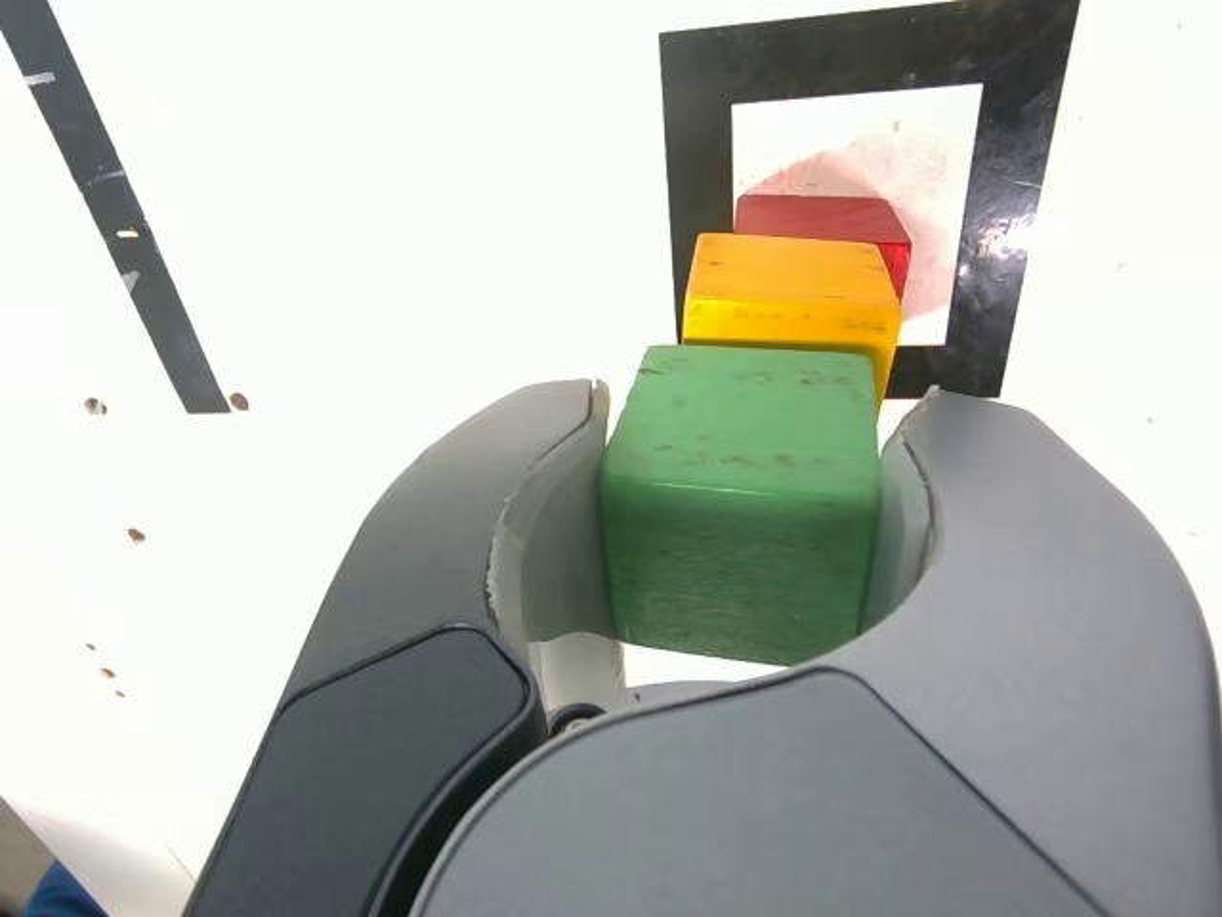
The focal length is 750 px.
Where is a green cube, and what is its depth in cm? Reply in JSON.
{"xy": [736, 440], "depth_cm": 10.7}
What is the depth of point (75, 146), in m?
0.231
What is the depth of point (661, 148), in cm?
20.3
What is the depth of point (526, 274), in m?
0.229
